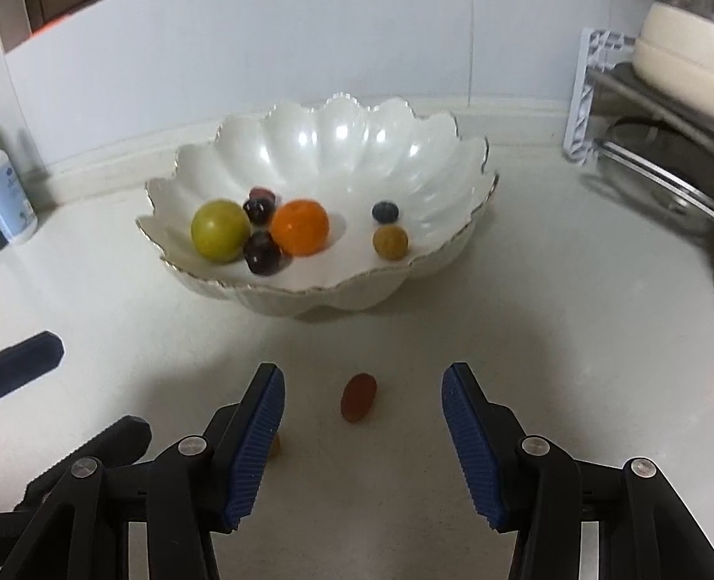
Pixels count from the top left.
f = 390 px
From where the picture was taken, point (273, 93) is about thirty-nine centimetres away.
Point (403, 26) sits thirty-four centimetres from the camera.
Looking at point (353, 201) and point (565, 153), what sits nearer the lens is point (353, 201).
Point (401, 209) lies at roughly thirty-three centimetres from the camera.
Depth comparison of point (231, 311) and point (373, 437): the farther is point (231, 311).
